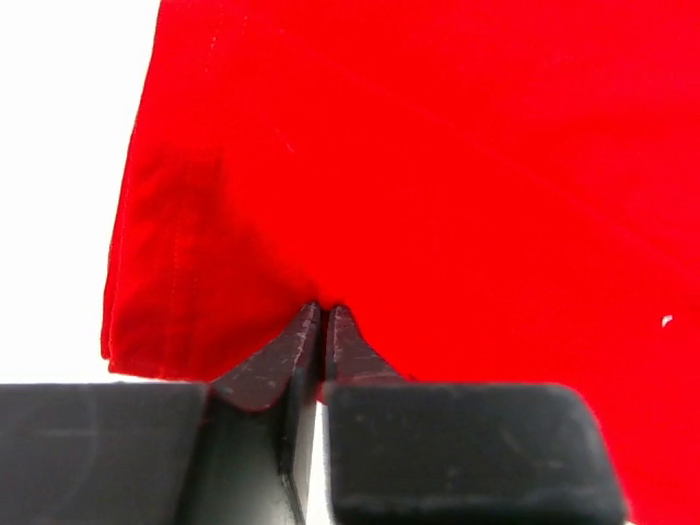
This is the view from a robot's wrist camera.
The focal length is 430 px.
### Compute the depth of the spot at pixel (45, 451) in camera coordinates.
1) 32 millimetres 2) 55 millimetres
1

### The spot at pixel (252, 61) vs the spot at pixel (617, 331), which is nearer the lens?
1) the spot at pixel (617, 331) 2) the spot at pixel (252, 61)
2

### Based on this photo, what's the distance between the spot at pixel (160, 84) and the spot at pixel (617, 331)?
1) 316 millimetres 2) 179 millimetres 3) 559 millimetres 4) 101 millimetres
2

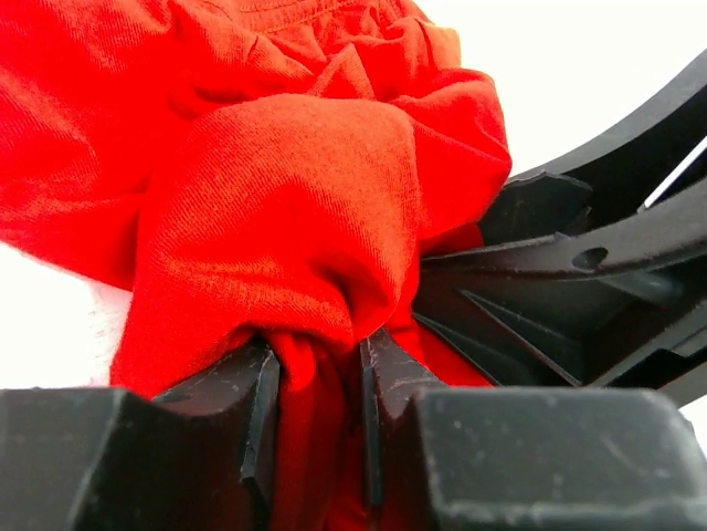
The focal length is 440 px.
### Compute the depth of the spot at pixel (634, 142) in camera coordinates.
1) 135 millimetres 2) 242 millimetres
1

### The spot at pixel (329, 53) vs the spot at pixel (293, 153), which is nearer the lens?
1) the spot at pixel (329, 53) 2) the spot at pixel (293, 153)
2

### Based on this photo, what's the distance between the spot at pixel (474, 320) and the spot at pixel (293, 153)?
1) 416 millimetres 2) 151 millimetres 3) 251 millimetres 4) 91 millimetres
4

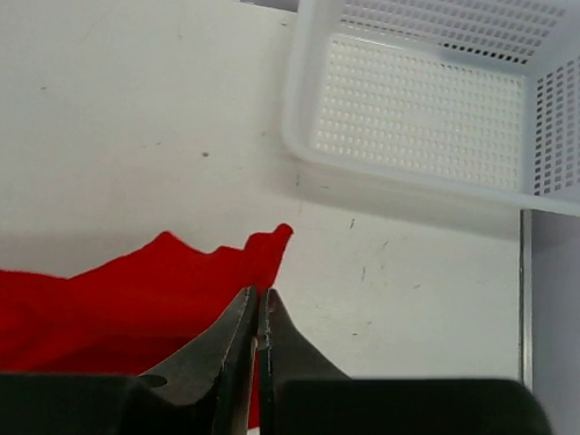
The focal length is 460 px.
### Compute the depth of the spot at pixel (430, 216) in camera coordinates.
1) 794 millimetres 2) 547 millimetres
2

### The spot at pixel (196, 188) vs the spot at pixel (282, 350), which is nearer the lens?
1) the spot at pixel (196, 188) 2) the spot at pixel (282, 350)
2

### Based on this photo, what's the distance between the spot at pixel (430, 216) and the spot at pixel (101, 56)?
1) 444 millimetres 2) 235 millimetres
1

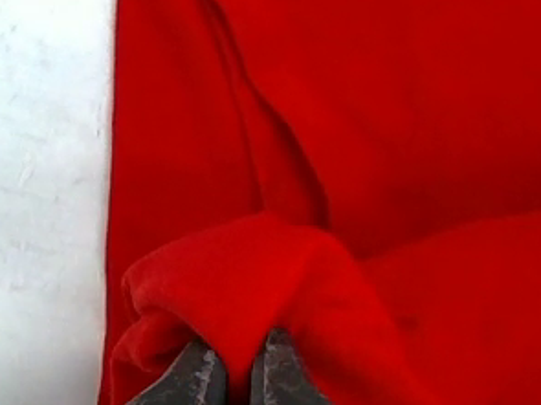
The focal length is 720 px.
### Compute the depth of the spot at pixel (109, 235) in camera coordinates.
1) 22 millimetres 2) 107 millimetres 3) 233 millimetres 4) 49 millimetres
3

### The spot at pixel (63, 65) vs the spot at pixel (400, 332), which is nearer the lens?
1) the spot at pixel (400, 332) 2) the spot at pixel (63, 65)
1

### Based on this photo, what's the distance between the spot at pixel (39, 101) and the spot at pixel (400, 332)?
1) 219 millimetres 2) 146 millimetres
2

